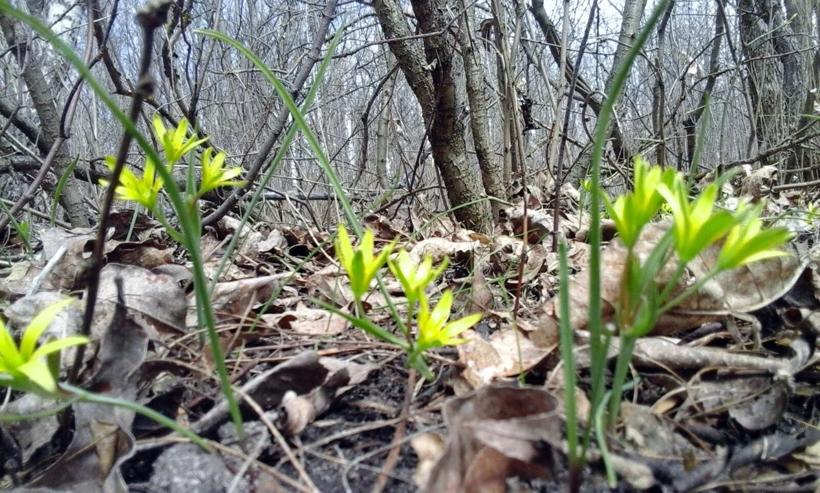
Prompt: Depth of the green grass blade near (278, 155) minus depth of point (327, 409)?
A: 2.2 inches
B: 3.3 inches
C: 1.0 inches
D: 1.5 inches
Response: D: 1.5 inches

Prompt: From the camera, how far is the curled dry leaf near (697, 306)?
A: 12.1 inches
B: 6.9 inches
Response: B: 6.9 inches

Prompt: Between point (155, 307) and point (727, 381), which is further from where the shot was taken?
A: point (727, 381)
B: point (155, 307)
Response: B: point (155, 307)

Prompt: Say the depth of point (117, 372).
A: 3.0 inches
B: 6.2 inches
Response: B: 6.2 inches

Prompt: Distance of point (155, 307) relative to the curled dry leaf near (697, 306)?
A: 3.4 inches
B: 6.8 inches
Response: B: 6.8 inches

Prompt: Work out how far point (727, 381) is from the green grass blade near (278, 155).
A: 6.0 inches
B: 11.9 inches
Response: A: 6.0 inches

